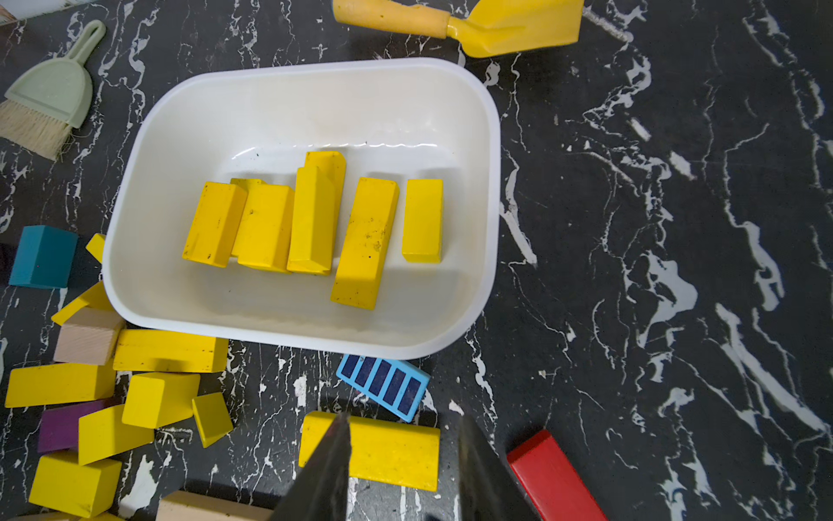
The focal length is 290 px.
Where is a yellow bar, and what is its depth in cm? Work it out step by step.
Pixel: (362, 254)
Endpoints: (351, 306), (379, 179)
Size in the image = √((379 - 351)² + (306 - 179)²) = 130 px
Actual size ≈ 8.8 cm
Distance from the camera = focal length × actual size / size in the image = 290 × 8.8 / 130 = 19.6 cm
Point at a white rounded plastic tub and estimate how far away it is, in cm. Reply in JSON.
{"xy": [406, 114], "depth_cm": 20.9}
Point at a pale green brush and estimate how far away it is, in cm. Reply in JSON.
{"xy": [59, 91], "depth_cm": 31.9}
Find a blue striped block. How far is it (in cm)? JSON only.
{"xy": [388, 380], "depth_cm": 19.1}
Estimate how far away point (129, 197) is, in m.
0.196
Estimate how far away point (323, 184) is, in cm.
20.1
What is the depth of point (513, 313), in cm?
19.9
